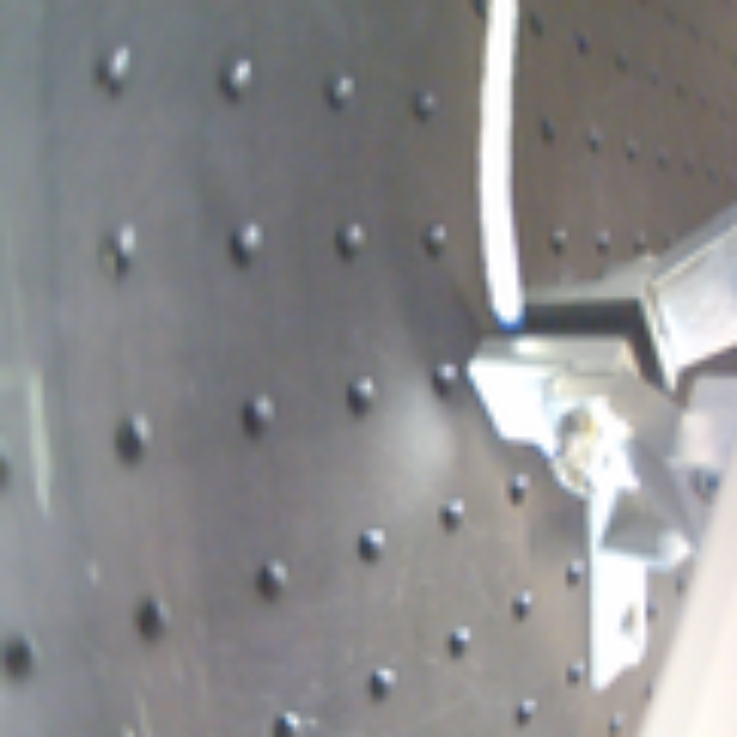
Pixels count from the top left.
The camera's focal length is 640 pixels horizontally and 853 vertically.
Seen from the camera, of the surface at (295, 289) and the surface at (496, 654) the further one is the surface at (496, 654).
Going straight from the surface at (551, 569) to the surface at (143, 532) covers twelve centimetres.
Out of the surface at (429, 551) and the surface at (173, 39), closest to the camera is the surface at (173, 39).
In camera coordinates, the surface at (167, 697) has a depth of eleven centimetres.
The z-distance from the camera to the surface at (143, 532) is eleven centimetres.
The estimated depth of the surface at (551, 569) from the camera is eighteen centimetres.
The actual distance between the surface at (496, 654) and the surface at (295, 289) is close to nine centimetres.
